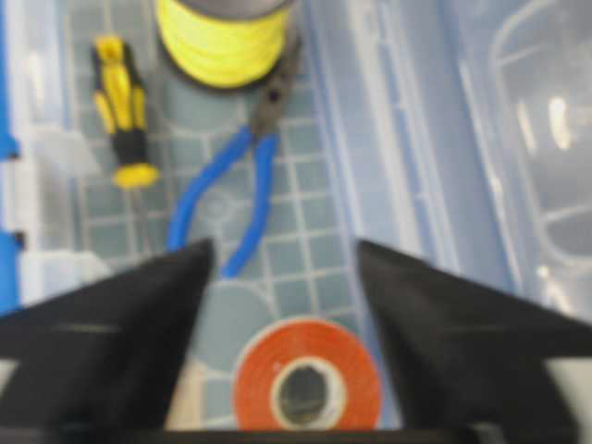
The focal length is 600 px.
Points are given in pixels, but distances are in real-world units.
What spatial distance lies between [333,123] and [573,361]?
0.32m

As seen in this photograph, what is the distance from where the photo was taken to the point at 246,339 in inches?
13.72

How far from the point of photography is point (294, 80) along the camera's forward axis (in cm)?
38.6

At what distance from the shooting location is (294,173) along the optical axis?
0.38 metres

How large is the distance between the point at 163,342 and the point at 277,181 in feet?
0.84

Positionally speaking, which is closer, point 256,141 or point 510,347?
point 510,347

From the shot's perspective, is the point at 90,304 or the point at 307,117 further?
the point at 307,117

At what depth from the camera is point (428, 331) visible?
3.88 inches

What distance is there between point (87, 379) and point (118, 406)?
3.8 centimetres

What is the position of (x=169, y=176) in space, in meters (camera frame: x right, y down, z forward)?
(-0.076, -0.034, 0.372)

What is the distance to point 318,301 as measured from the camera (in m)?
0.36

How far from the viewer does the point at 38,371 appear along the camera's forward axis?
0.258ft

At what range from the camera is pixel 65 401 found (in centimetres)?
7.7

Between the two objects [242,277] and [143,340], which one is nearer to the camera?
[143,340]

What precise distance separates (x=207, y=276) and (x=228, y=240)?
0.21 metres

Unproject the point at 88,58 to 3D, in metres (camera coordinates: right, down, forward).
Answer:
(-0.131, -0.110, 0.385)

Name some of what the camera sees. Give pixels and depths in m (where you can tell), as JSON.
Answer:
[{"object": "yellow-and-black-handled screwdriver", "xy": [125, 111]}, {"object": "nipper", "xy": [263, 176]}, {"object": "red-and-white tape roll", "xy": [305, 389], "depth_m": 0.334}]

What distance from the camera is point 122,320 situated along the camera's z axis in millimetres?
94
